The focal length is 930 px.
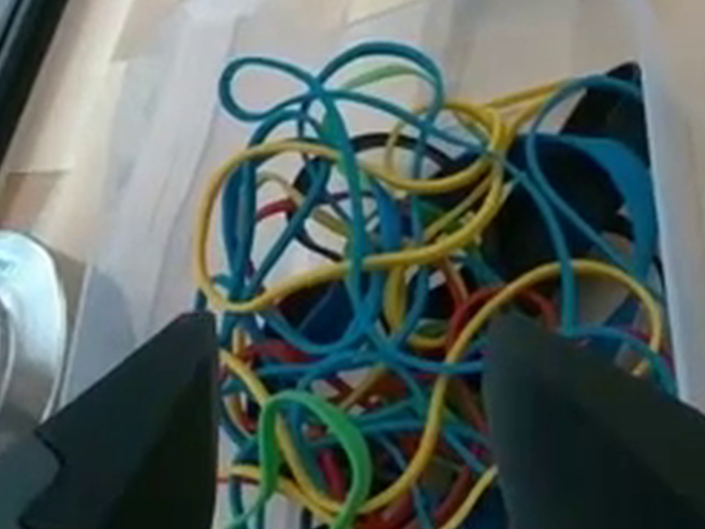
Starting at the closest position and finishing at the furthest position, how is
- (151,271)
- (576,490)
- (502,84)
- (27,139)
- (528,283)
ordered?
(576,490) < (528,283) < (502,84) < (151,271) < (27,139)

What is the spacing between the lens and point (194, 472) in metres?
0.085

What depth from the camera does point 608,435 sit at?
0.078 m

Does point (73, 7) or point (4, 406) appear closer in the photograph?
point (4, 406)

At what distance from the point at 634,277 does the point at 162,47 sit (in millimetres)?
258

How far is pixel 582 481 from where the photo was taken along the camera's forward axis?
0.272ft

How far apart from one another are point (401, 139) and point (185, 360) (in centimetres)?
14.9

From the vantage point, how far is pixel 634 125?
0.760ft

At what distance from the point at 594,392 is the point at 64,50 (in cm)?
40.8

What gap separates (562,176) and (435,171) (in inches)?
1.19

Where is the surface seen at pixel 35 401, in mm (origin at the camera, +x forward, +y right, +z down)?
(307, -106, 45)

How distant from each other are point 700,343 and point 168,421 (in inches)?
7.01

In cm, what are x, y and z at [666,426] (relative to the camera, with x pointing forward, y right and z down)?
(8.0, 2.5, 1.3)

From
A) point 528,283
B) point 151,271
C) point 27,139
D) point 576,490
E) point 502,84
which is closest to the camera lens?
point 576,490

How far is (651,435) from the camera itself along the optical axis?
78 mm

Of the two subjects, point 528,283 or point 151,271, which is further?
point 151,271

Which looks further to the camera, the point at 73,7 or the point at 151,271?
the point at 73,7

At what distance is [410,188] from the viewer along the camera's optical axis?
0.710ft

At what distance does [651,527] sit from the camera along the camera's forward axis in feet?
0.237

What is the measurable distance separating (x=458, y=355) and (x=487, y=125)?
61mm

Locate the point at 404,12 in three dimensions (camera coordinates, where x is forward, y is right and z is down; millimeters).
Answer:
(327, 18, -89)

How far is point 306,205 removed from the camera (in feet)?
0.742

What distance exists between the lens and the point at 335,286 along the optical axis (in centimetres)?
22.4
